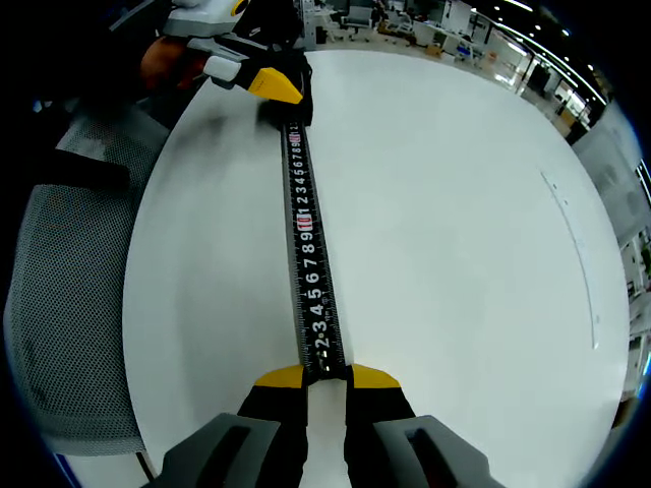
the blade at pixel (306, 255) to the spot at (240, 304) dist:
5.9 centimeters
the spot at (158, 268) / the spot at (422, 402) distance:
23.9 centimeters
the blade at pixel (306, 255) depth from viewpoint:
13.2 centimeters
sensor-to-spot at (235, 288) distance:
14.4 centimeters
